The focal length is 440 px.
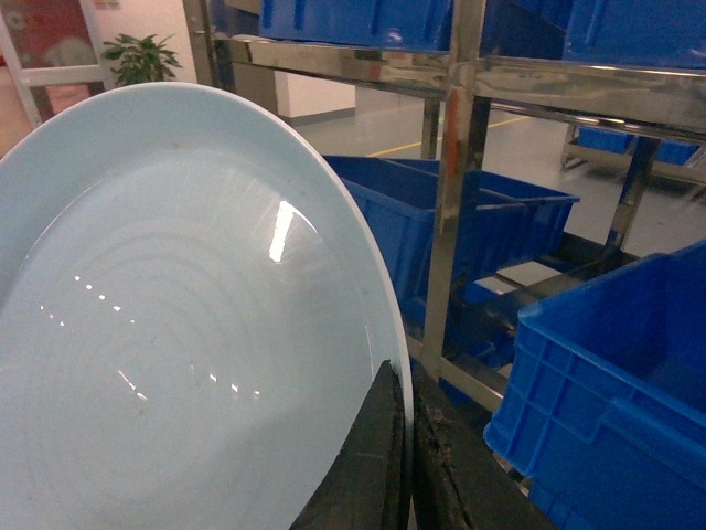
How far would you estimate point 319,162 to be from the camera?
0.100 metres

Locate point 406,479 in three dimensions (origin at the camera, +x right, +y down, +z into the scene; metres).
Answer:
(0.009, 0.039, 0.084)

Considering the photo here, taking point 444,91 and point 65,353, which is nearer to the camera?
point 65,353

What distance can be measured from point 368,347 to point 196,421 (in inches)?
2.27

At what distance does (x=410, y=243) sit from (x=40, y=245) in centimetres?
64.0

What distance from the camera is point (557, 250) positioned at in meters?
1.288

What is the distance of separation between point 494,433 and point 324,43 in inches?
26.62

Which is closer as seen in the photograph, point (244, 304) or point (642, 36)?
point (244, 304)

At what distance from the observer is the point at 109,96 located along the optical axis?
0.425 ft

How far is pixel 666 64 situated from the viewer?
403 mm

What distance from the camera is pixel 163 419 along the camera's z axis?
12.7 cm

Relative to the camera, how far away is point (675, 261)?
0.711 metres

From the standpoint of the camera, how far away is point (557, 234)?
1.244 meters

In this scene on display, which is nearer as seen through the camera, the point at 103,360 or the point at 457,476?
the point at 457,476

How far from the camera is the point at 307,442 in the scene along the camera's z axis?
0.109m

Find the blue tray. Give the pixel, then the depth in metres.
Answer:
(386, 230), 0.793 metres

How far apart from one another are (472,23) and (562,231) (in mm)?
910

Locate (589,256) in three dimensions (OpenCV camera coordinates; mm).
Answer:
(636, -53, 1222)
